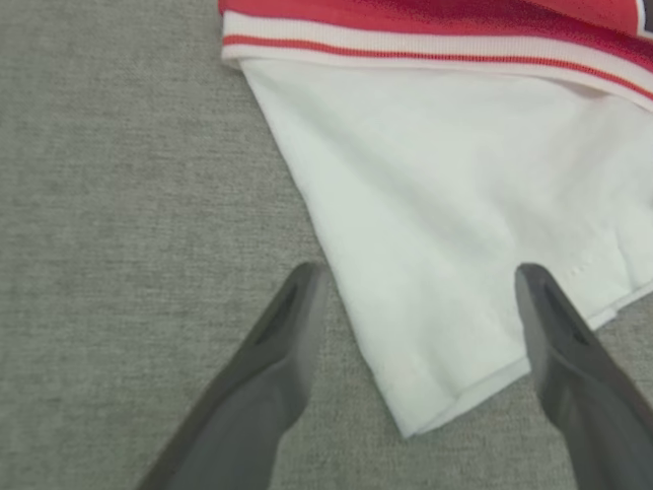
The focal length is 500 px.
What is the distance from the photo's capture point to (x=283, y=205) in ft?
0.503

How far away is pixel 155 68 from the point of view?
175mm

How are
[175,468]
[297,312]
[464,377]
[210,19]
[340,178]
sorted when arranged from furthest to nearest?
1. [210,19]
2. [340,178]
3. [464,377]
4. [297,312]
5. [175,468]

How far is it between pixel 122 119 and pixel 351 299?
90 millimetres

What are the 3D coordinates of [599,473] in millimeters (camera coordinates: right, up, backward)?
(36, -31, -61)

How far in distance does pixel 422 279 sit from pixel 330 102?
0.206ft

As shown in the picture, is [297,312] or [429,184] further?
[429,184]

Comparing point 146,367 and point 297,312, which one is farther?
point 146,367

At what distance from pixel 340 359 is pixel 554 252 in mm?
66

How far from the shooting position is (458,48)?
0.163 m

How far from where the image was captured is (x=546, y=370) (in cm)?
7.8

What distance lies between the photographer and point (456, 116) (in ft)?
0.497

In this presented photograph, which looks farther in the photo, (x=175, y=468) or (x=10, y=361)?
(x=10, y=361)

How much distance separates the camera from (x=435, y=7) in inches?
6.63

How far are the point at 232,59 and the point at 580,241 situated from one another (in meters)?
0.122

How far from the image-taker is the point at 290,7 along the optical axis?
0.171 m

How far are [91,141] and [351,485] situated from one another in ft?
0.403

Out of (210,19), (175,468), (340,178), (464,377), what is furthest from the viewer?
(210,19)

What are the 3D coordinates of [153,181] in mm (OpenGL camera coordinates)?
(-49, 18, -157)

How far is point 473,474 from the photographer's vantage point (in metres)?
0.127

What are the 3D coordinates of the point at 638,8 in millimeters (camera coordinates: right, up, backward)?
(98, 76, -141)

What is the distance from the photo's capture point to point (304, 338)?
8.9 cm

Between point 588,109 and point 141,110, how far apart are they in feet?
0.464
